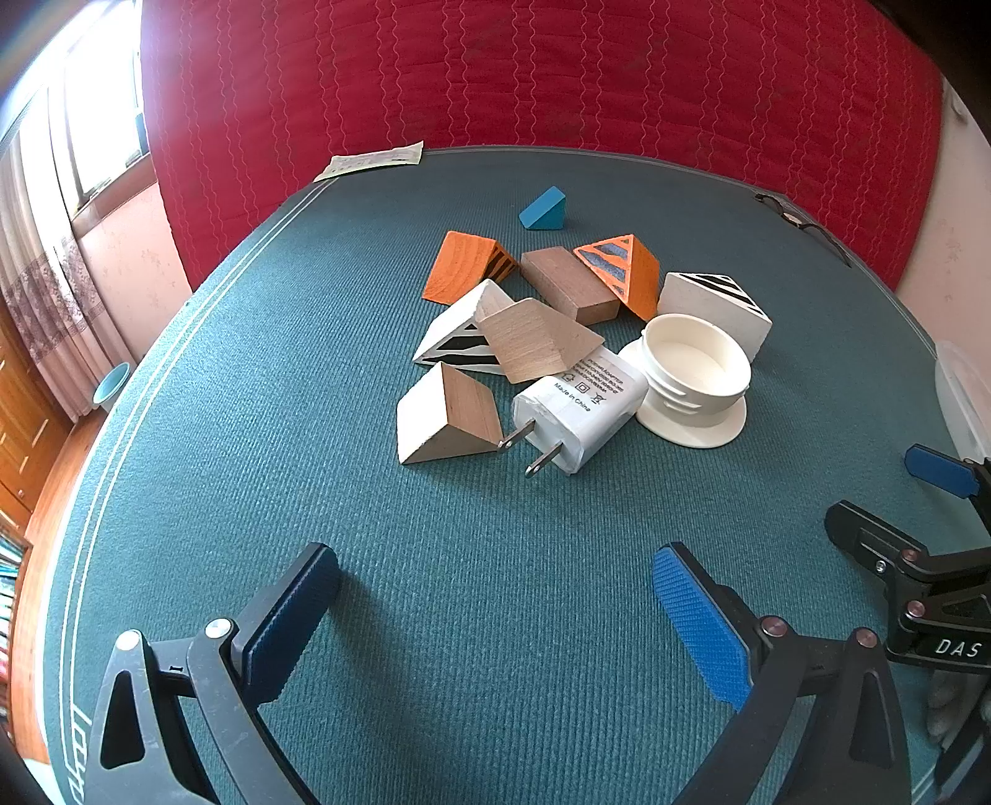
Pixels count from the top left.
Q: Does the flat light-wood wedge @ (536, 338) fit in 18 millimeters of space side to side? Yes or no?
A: no
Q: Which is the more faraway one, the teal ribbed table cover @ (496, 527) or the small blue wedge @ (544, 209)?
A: small blue wedge
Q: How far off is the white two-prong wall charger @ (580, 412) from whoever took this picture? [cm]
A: 12.0
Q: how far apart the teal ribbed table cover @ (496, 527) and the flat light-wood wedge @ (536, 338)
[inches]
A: 2.5
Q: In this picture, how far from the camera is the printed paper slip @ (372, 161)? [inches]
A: 15.4
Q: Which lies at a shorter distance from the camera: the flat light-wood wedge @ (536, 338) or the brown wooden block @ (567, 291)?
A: flat light-wood wedge
